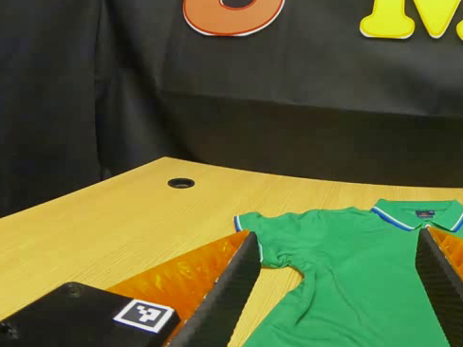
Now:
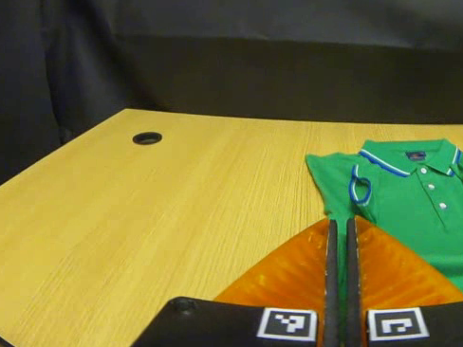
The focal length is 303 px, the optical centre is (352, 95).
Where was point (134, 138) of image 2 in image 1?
[168, 182]
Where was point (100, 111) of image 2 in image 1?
[141, 157]
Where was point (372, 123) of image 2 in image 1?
[389, 185]
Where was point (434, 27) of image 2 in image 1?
[449, 96]
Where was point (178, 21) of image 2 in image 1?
[217, 81]
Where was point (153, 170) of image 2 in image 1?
[180, 209]
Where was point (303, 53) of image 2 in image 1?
[327, 118]
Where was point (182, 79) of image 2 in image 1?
[217, 133]
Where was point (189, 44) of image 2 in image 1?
[225, 103]
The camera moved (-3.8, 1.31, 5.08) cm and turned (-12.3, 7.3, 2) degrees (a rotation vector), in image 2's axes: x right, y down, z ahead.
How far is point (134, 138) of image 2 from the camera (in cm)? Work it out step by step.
Same point in image 1: (168, 182)
Lens distortion: too large to triangulate
Depth: about 42.3 cm
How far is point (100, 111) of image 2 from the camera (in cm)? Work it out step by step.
Same point in image 1: (141, 157)
Lens distortion: too large to triangulate
Depth: about 50.6 cm
